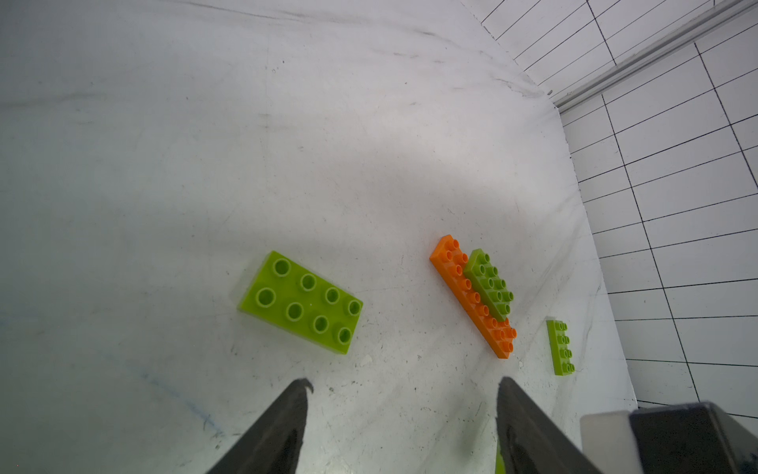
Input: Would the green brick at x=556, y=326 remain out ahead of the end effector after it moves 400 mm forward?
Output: no
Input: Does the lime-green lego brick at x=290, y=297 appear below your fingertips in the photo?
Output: no
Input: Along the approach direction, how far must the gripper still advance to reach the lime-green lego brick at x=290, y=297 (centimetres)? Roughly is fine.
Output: 5 cm
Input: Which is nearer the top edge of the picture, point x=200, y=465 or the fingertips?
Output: the fingertips
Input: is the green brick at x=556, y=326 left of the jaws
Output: no
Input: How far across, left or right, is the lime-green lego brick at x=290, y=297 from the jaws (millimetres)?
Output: left: 53 mm
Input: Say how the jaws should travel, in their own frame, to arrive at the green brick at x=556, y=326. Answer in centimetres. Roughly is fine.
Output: right: 23 cm, down: 18 cm, forward: 21 cm
